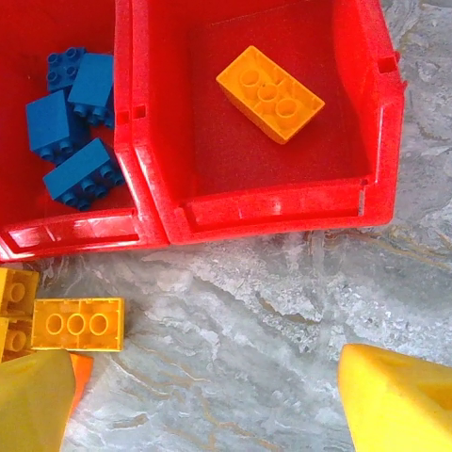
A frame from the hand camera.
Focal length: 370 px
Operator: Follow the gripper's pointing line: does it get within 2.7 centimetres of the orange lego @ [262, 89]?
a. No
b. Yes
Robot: a. No
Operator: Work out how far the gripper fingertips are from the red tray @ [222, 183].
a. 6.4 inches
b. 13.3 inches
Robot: a. 6.4 inches
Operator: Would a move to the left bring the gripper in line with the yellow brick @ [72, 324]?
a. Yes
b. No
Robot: a. Yes
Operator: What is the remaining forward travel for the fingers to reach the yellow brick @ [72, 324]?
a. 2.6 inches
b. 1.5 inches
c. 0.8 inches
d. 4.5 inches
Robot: d. 4.5 inches
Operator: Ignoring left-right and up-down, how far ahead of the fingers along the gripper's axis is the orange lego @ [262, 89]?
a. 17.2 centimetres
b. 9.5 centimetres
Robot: a. 17.2 centimetres
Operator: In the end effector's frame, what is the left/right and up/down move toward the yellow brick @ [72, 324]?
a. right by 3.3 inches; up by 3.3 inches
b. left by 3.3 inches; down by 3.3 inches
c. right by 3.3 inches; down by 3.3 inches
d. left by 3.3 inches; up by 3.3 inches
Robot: b. left by 3.3 inches; down by 3.3 inches
